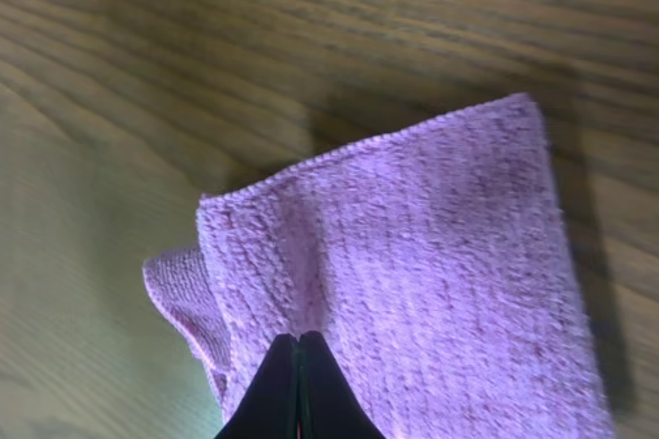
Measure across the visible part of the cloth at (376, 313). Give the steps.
Real size: about 16.2 cm
Endpoints: (194, 355), (573, 268)
Size in the image = sqrt((573 - 194)^2 + (355 - 268)^2) = 389 px
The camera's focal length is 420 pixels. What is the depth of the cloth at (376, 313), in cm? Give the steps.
Distance from the camera = focal length * real size / size in the image = 420 * 16.2 / 389 = 17.5 cm
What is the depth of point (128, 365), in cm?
25.1
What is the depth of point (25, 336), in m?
0.289
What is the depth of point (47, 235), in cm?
26.1
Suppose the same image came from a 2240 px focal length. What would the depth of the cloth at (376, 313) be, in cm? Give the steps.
Distance from the camera = focal length * real size / size in the image = 2240 * 16.2 / 389 = 93.3 cm
